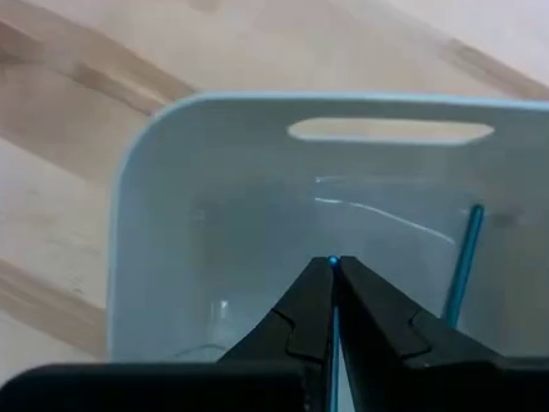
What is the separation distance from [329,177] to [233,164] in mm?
41

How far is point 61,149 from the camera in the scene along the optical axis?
17.9 centimetres

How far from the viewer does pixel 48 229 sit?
6.96 inches

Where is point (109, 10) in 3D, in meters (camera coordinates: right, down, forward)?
(-0.072, -0.085, 0.184)

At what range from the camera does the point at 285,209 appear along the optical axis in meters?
0.172

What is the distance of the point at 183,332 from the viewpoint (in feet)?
0.545

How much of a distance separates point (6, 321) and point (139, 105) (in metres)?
0.105

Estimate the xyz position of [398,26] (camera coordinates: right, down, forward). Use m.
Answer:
(0.056, -0.080, 0.181)

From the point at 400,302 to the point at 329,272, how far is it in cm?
2.2

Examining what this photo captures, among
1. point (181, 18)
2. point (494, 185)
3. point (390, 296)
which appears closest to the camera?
point (390, 296)

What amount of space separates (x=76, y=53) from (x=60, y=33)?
0.038ft

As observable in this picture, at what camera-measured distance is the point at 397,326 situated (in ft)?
0.224

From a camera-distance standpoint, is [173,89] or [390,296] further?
[173,89]

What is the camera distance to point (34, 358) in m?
0.173

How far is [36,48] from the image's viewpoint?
0.183m

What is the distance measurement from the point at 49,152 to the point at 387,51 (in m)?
0.153

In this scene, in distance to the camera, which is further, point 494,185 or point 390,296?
point 494,185

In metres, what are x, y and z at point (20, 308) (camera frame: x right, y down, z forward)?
(-0.105, 0.043, 0.174)

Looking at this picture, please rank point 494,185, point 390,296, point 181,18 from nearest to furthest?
point 390,296
point 494,185
point 181,18

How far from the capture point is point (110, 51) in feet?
0.599

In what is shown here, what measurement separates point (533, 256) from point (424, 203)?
0.048 meters

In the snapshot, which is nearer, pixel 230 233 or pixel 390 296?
pixel 390 296

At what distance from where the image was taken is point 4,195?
178 millimetres
